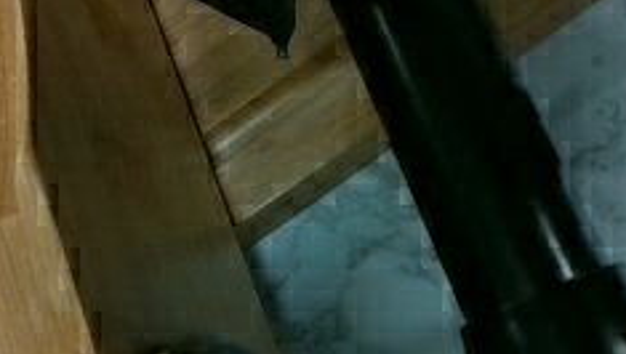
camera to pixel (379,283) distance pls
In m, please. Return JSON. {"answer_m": 0.202}
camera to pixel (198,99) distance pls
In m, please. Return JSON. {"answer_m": 0.204}
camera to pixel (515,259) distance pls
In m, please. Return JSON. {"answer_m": 0.110}
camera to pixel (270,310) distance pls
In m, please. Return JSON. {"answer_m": 0.206}
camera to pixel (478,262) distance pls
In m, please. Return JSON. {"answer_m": 0.112}
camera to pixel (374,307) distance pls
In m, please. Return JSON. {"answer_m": 0.201}
